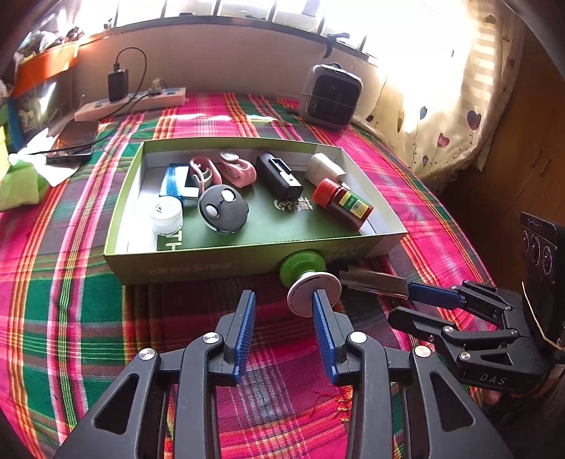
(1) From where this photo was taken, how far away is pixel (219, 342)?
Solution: 0.073 m.
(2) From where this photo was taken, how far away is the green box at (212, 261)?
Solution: 0.127 m.
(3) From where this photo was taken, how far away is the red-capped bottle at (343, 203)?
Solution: 0.196 m.
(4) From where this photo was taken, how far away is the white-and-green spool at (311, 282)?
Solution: 0.122 m.
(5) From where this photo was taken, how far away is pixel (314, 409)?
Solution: 0.105 m.
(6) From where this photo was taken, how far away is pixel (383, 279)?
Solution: 0.171 m.
